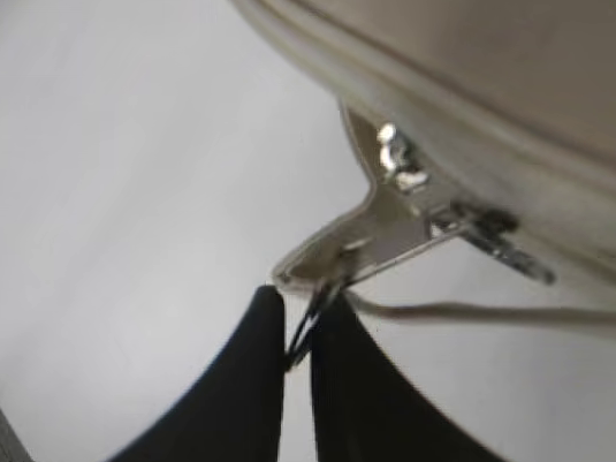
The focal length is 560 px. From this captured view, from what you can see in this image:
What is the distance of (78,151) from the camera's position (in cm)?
36.1

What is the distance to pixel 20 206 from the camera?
1.243ft

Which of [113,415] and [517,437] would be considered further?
[113,415]

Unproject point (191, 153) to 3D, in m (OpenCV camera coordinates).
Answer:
(-0.066, -0.044, 0.319)

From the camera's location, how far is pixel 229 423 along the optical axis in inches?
2.90

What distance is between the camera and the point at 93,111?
361 millimetres

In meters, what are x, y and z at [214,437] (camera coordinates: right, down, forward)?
(-0.011, 0.025, 0.070)

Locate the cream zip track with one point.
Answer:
(476, 136)

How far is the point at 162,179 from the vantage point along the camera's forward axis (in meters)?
0.326

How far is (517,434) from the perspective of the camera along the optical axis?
8.75 inches

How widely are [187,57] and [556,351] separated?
250 mm

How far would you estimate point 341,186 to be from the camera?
273 mm

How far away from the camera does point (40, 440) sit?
33.7 centimetres

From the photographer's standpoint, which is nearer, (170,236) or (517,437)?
(517,437)

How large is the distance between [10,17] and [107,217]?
0.639 ft

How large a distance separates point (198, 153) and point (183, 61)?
0.197 feet

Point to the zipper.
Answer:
(395, 222)

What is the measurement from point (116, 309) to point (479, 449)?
11.45 inches
